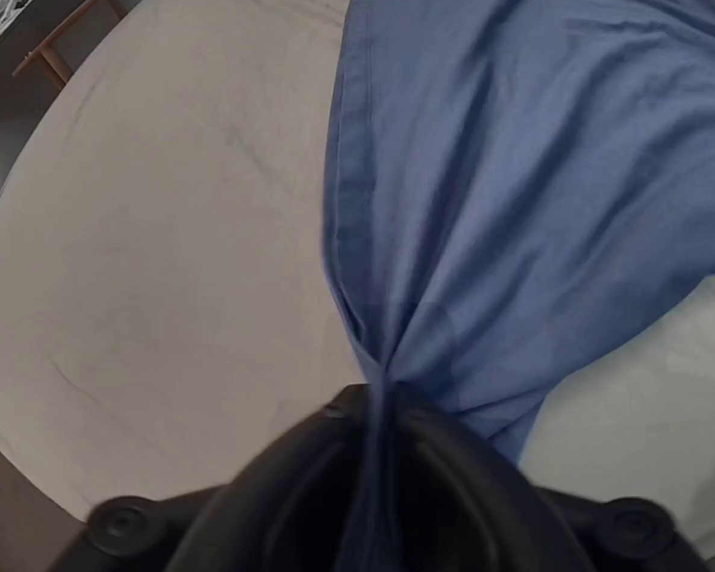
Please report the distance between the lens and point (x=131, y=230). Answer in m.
The depth is 0.219 meters.
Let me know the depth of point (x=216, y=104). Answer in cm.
25.0 centimeters, roughly.
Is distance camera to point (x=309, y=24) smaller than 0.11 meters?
No.
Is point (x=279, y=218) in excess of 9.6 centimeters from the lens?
Yes.
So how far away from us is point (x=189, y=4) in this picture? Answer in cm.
I'd say 41.9 centimeters.
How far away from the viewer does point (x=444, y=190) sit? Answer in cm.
I'd estimate 16.2 centimeters.
